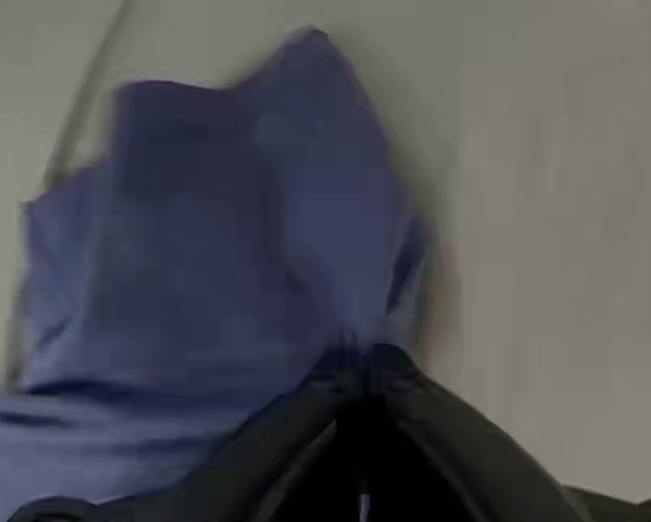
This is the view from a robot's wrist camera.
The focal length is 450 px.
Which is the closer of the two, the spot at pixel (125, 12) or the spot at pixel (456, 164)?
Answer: the spot at pixel (456, 164)
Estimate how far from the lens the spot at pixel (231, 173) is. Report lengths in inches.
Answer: 5.8 inches
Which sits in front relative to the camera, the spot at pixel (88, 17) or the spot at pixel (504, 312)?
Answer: the spot at pixel (504, 312)
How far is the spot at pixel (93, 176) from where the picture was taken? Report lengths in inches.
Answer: 6.0 inches
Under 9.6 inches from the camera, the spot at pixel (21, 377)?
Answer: yes
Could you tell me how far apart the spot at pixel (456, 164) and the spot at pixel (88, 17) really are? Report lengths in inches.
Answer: 7.1 inches
